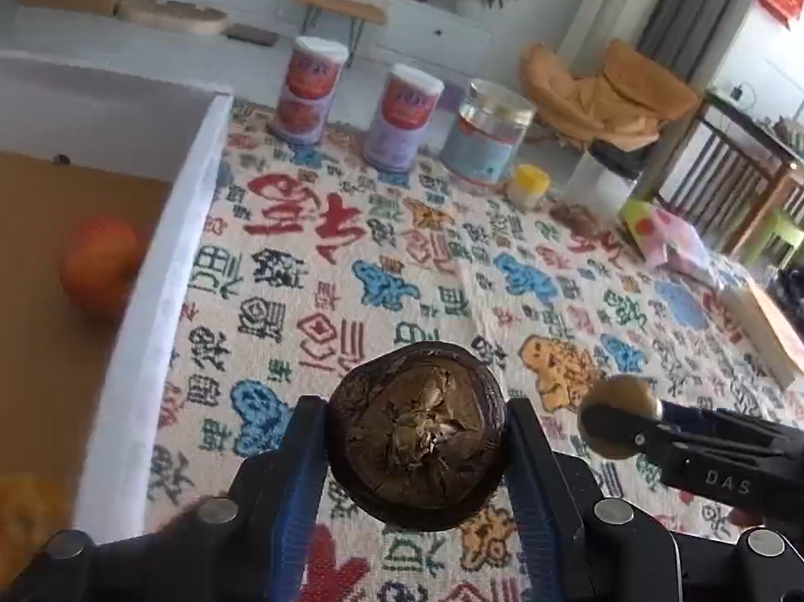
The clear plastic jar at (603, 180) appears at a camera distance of 26.1 inches.
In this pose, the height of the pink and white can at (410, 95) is 4.6 inches.
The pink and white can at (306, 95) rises 4.6 inches from the table.
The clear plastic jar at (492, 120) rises 4.9 inches from the table.
